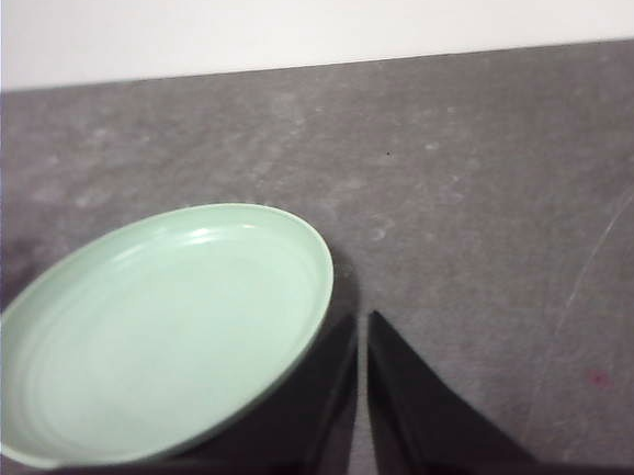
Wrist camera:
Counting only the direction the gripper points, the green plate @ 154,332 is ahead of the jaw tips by 15.2 centimeters.
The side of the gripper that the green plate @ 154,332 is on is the left.
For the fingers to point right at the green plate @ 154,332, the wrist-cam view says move down.
